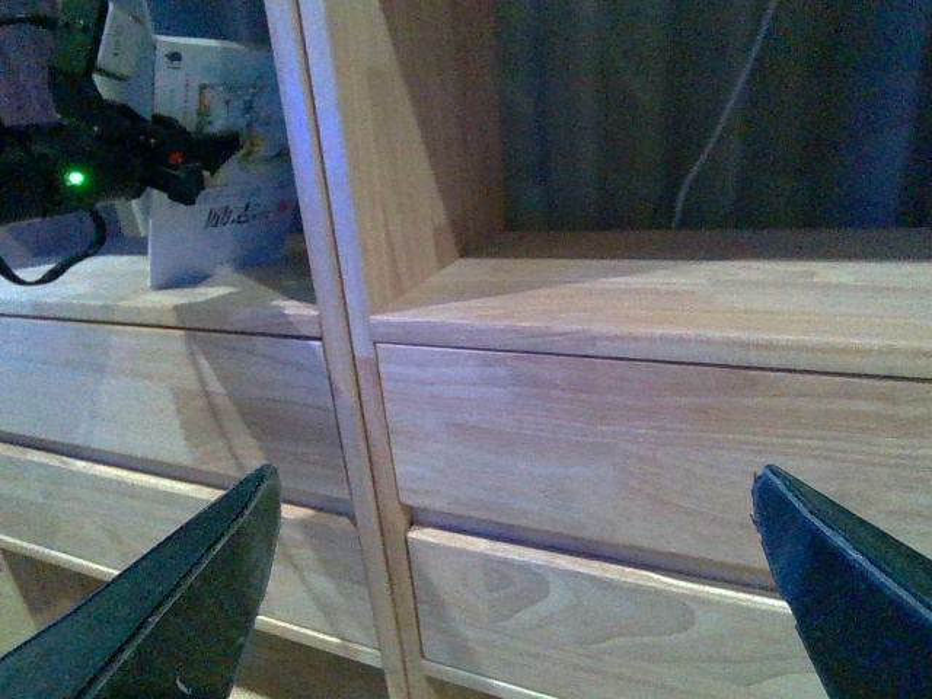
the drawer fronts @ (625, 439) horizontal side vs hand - Right.
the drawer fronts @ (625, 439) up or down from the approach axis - Down.
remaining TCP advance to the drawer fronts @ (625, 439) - 200 millimeters.
